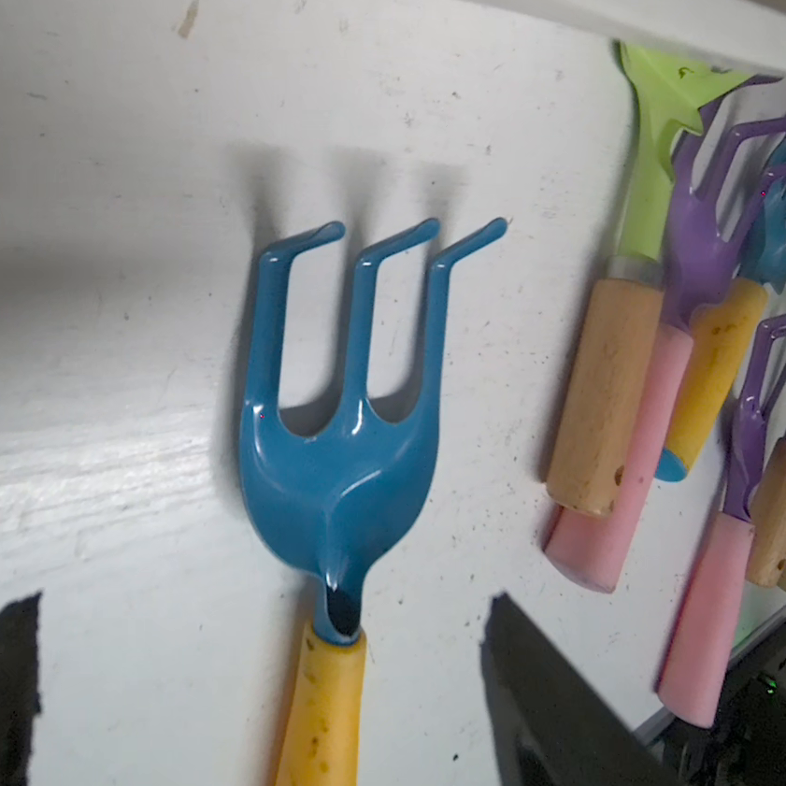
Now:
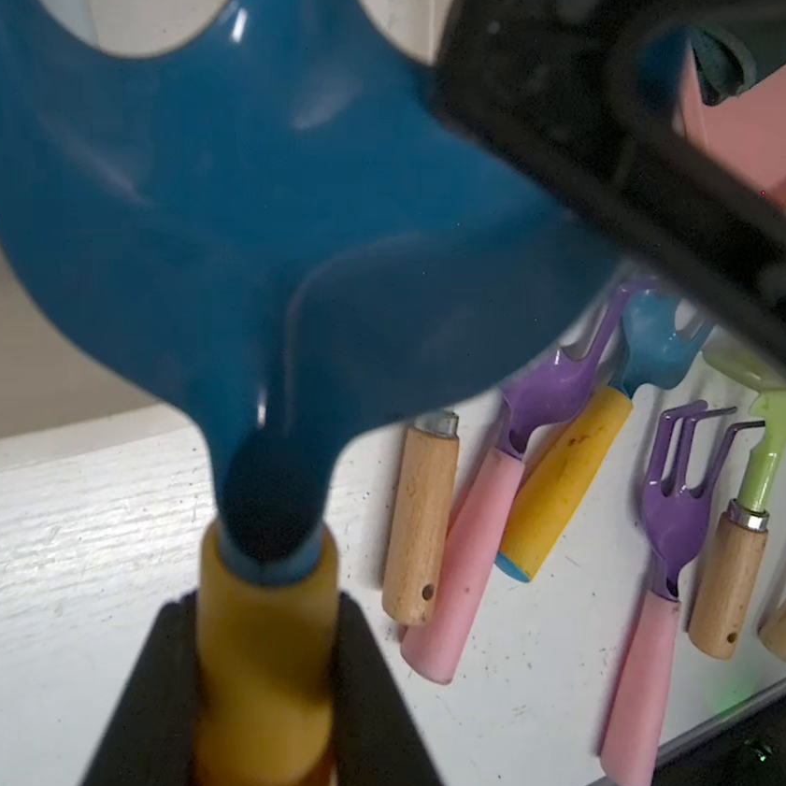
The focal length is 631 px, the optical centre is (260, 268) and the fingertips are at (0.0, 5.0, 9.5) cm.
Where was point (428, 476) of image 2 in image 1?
[632, 335]
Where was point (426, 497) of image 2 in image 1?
[628, 360]
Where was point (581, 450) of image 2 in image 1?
[728, 338]
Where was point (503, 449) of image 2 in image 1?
[674, 324]
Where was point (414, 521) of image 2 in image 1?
[612, 388]
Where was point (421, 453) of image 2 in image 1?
[624, 309]
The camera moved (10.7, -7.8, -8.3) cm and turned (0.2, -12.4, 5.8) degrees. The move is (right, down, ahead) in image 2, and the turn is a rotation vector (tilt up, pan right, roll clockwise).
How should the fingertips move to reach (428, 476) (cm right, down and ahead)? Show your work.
Same point in image 1: (632, 335)
Lens distortion: small
Without the rotation = (632, 335) rotated by (-0.2, 12.4, -5.8) degrees = (853, 297)
Disparity in x = 853 − 428 = 425 px
Pixels from centre = 853 − 260 = 593 px
Depth = (focal length × move right − pixels from centre × move ahead) / disparity = (631 × 10.7 − 593 × (-8.3)) / 425 = (6751.7 − (-4921.9)) / 425 = 11673.6 / 425 = 27.5 cm
Right of the camera ≈ 7.3 cm
Down from the camera ≈ 8.5 cm
Offset = (right, down, depth) − fingertips = (7.3, 8.5, 27.5) − (0.0, 5.0, 9.5) = (7.3, 3.5, 18.0) cm
Between the fingers? no
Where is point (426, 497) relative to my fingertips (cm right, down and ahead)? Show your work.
Same point in image 1: (628, 360)
Lens distortion: small
Without the rotation = (628, 360) rotated by (-0.2, 12.4, -5.8) degrees = (851, 327)
Disparity in x = 851 − 426 = 425 px
Pixels from centre = 851 − 260 = 591 px
Depth = (focal length × move right − pixels from centre × move ahead) / disparity = (631 × 10.7 − 591 × (-8.3)) / 425 = (6751.7 − (-4905.3)) / 425 = 11657 / 425 = 27.4 cm
Right of the camera ≈ 7.2 cm
Down from the camera ≈ 9.4 cm
Offset = (right, down, depth) − fingertips = (7.2, 9.4, 27.4) − (0.0, 5.0, 9.5) = (7.2, 4.4, 17.9) cm
Between the fingers? no
